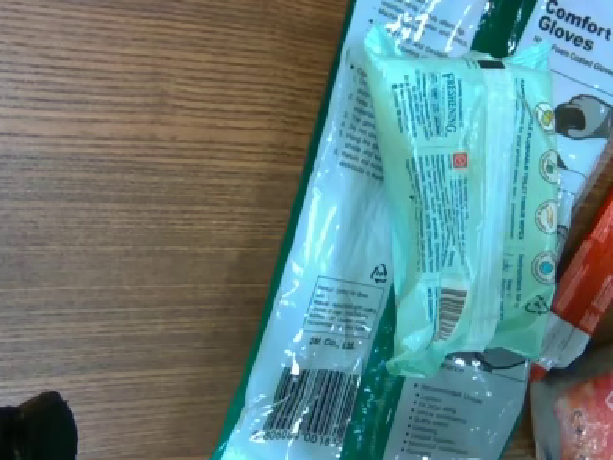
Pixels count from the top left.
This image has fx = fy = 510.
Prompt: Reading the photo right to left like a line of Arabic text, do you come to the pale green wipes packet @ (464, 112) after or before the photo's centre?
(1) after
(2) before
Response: 2

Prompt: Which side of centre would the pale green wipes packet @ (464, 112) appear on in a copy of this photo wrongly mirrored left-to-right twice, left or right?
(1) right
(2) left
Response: 1

